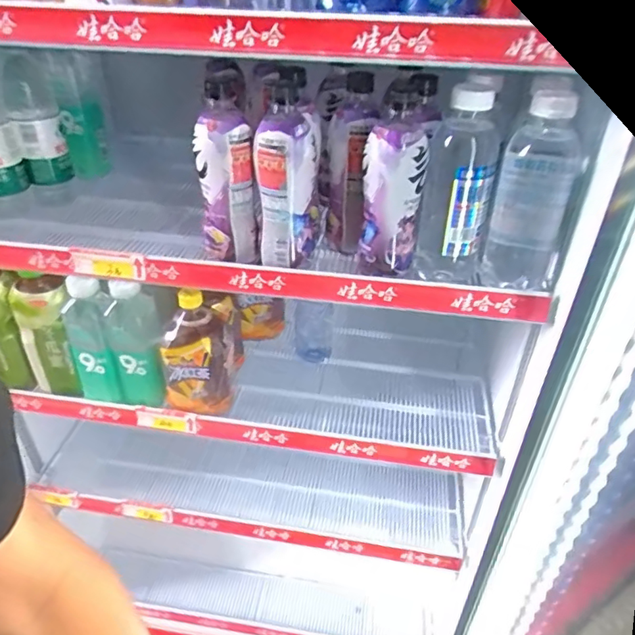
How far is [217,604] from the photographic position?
1.191 metres

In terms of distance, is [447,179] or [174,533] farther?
[174,533]

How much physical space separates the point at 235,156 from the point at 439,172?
21.9cm

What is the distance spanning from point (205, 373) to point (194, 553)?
2.363 feet

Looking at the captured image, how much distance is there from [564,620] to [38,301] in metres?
1.415

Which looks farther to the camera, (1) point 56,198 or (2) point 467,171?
(1) point 56,198

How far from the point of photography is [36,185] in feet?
2.413

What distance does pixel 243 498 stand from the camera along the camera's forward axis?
1.032 m

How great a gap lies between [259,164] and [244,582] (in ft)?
3.371

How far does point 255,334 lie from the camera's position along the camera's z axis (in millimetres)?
896

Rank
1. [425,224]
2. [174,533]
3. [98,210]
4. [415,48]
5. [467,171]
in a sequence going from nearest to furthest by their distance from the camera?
[415,48] < [467,171] < [425,224] < [98,210] < [174,533]

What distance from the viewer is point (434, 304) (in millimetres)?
579

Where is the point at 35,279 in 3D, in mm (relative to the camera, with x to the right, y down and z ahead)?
(-387, -53, 721)

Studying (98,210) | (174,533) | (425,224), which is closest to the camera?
(425,224)

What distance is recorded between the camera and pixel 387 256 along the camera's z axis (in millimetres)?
575

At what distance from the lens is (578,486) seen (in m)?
0.594

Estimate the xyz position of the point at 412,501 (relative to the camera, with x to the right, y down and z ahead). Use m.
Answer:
(0.177, 0.343, 0.979)

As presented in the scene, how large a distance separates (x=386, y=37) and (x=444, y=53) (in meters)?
0.050

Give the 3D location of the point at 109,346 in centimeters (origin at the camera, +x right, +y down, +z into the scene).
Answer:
(-28.7, 4.0, 72.4)

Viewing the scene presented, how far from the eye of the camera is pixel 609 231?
1.477ft

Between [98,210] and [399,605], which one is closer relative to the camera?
[98,210]

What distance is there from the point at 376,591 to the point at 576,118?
1.141 metres

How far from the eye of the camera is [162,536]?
4.105 feet
